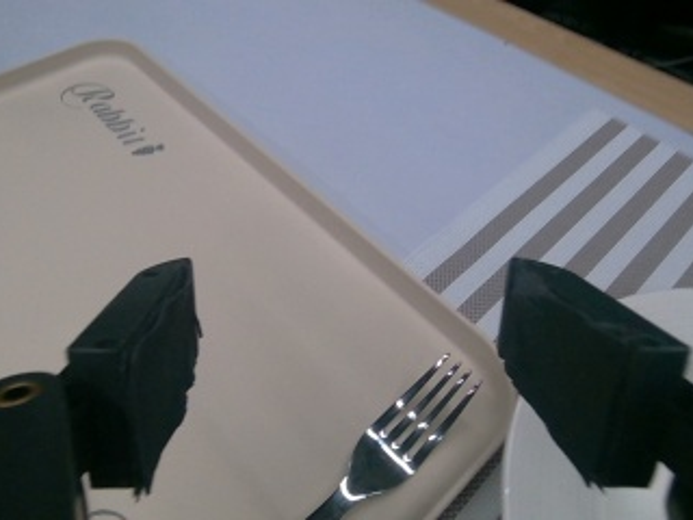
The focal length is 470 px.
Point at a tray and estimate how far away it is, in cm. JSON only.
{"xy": [63, 176], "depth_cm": 28.2}
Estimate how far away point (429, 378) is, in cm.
21.2
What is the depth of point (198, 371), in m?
0.213
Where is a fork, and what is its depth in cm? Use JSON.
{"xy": [395, 447], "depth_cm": 19.4}
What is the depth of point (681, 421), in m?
0.065
